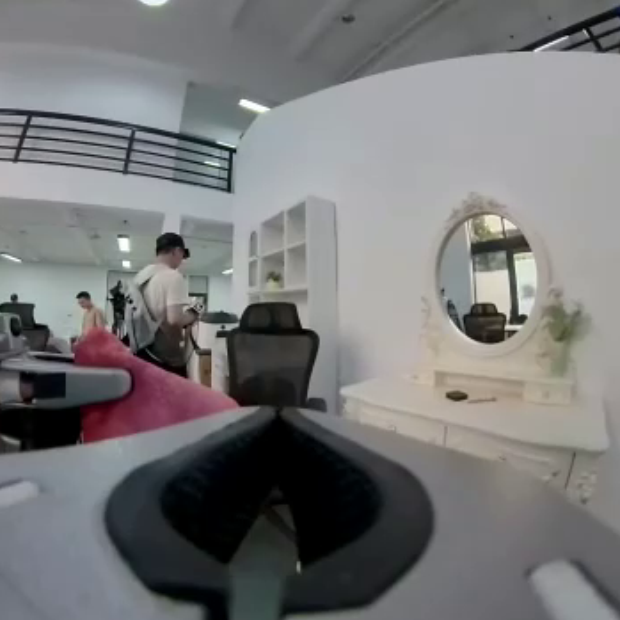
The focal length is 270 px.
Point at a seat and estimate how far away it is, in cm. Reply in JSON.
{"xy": [272, 354], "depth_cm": 146.1}
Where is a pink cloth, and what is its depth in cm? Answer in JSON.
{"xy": [162, 398], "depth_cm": 20.9}
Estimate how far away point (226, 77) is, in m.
3.772
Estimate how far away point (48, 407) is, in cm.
14.9
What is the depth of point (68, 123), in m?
2.731
